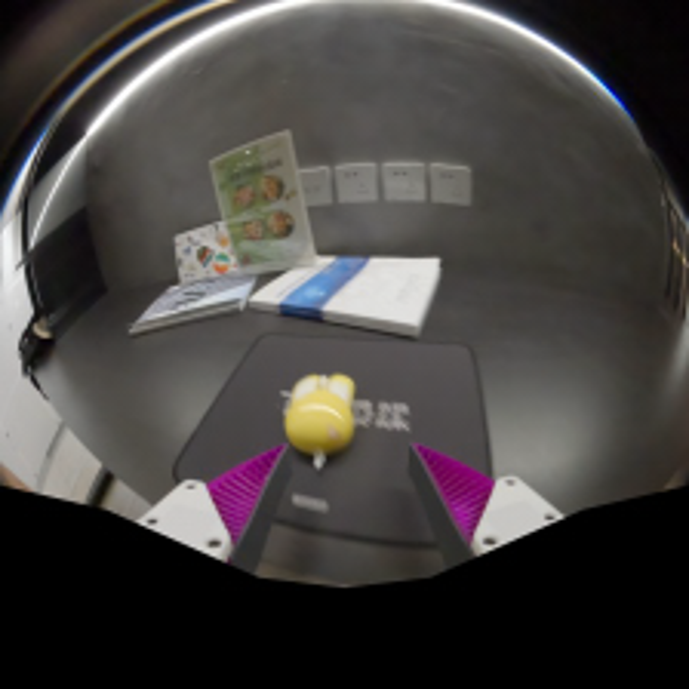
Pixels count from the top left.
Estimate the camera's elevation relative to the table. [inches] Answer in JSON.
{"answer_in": 8.6}

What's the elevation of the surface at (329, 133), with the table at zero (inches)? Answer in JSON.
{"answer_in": 12.7}

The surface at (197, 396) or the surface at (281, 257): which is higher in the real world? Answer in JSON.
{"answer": "surface at (281, 257)"}

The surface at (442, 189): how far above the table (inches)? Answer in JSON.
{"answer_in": 7.1}

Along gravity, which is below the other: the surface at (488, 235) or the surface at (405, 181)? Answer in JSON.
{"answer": "surface at (488, 235)"}

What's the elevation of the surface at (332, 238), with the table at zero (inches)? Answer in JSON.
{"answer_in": 2.5}

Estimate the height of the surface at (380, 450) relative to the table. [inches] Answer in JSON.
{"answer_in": 0.0}

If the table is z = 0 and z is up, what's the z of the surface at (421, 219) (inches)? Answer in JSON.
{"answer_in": 4.2}

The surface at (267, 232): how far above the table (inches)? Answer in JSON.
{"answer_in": 4.2}

